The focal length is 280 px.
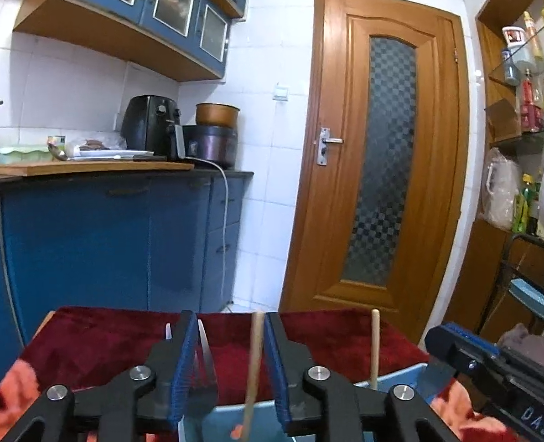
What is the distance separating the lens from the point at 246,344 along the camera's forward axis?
34.8cm

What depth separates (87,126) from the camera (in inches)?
38.15

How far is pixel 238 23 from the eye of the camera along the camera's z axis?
1383 millimetres

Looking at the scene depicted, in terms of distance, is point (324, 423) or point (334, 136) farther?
point (334, 136)

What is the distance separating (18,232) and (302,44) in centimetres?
151.4

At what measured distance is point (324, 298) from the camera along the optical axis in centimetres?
141.2

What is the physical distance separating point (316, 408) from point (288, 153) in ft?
4.73

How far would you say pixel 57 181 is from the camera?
444 millimetres

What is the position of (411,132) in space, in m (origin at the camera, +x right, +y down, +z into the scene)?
(0.703, -0.446, 1.232)

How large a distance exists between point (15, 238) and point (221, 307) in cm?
125.4

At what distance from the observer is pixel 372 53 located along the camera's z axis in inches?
46.83

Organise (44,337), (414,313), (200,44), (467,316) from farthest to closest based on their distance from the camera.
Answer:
(414,313) > (200,44) > (467,316) > (44,337)

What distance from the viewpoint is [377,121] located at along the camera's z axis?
4.110 feet

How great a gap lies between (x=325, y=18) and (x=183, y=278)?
4.769ft

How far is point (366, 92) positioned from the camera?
122.6 cm

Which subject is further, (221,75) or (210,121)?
(221,75)

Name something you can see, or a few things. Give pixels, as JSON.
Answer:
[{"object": "wooden chopstick", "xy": [255, 358]}, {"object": "fork", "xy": [206, 356]}]

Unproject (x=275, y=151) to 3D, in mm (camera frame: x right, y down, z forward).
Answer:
(22, -365, 1463)
